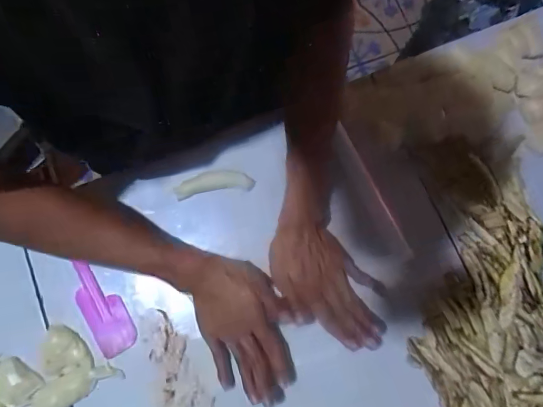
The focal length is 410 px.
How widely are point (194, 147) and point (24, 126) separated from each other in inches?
7.40

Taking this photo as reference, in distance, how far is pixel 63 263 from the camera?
0.51 m

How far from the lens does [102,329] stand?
0.49 metres

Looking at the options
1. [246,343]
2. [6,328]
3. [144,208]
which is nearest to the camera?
[246,343]

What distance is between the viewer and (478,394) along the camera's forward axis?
0.45 m

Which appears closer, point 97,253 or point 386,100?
point 97,253

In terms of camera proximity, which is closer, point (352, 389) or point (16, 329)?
point (352, 389)

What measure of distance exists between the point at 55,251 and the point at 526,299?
53.0cm

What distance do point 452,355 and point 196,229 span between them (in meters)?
0.33

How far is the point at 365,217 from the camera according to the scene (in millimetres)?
507

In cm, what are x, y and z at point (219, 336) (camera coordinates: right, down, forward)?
(-5.9, 15.3, 47.6)

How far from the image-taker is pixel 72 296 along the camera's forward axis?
50.0cm

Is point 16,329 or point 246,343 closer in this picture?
point 246,343

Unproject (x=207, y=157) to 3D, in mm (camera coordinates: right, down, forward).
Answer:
(-83, -60, 531)

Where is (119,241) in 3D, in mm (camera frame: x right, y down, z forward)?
(-176, 44, 482)

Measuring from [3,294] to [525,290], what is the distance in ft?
2.56

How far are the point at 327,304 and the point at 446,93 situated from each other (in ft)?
1.05

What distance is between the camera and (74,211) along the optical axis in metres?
0.47

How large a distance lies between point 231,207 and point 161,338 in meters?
0.18

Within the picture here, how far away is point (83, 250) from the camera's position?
0.46 meters

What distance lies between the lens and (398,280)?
0.49 meters

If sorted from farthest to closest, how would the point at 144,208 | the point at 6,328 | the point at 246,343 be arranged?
1. the point at 6,328
2. the point at 144,208
3. the point at 246,343

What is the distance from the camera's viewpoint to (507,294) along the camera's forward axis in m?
0.46
